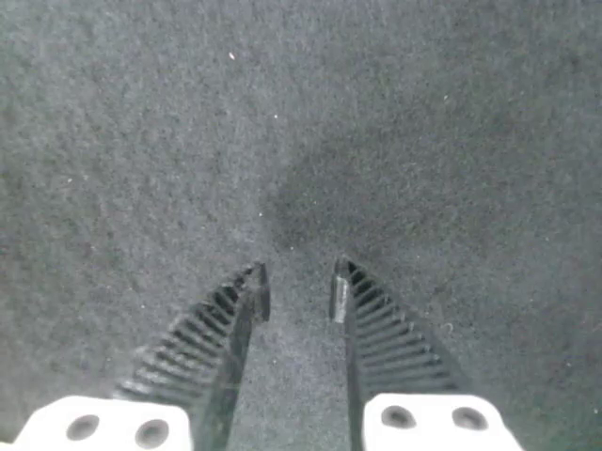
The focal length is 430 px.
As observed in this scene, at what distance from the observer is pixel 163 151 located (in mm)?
135

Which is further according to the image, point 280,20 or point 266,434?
point 266,434

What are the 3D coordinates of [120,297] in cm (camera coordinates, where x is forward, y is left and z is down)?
(14.4, 5.9, 2.6)

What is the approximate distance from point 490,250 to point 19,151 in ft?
0.50

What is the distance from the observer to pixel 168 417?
7.4 centimetres

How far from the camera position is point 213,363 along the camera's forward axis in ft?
0.30

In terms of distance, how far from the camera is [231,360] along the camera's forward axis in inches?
3.96

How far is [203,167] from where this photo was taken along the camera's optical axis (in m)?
0.14

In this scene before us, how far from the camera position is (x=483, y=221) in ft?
0.43

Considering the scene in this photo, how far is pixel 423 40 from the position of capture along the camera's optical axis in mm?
123

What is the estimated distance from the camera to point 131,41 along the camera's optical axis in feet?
0.42

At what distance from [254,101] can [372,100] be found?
1.40 inches

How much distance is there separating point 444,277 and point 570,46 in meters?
0.07

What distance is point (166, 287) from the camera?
0.14 m

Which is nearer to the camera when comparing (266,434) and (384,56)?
(384,56)

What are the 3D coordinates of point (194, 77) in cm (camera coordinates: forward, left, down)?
(13.0, 3.1, -4.3)

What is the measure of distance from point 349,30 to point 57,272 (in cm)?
12.2

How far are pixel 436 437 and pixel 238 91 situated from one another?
10.3 cm

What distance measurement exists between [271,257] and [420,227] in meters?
0.05

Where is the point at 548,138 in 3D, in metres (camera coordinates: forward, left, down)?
(0.125, -0.074, -0.024)
